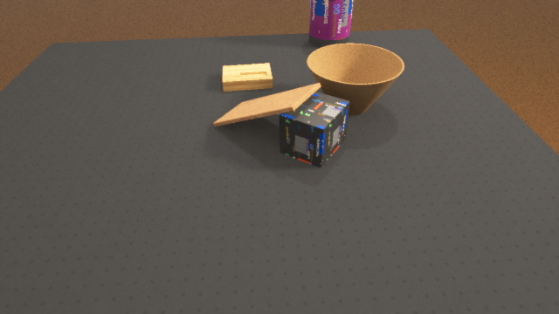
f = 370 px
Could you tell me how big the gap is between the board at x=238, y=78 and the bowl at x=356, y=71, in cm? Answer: 7.0 cm
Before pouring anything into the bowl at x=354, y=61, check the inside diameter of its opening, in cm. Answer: 10.7 cm
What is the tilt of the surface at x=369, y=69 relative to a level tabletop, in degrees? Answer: 60°
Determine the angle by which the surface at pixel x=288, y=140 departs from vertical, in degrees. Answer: 0°
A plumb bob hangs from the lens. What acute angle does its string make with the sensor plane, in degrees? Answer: 39°
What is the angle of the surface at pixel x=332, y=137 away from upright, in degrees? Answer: 0°
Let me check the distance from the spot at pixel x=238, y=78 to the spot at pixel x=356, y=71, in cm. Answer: 15.6 cm
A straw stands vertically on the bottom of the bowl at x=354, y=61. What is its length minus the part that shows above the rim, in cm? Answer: 5.7 cm
